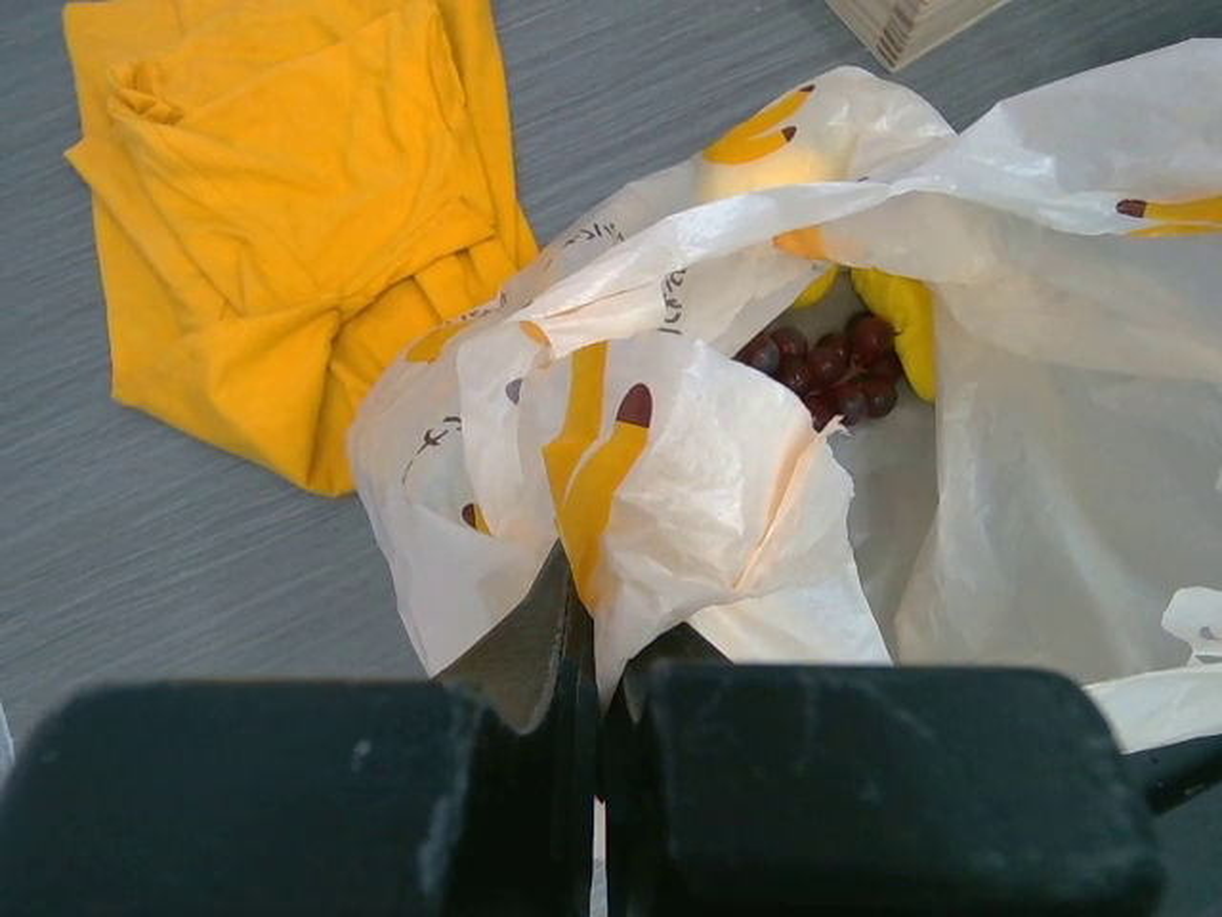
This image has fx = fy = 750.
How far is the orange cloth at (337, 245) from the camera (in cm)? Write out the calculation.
Physical size ≈ 24.1 cm
Edges: (99, 249), (533, 242)
Size in the image = sqrt((533 - 99)^2 + (249 - 242)^2) = 434 px
Distance = focal length * physical size / size in the image = 750 * 24.1 / 434 = 41.6 cm
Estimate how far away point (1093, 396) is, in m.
0.280
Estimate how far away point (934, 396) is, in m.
0.364
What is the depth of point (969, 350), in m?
0.317
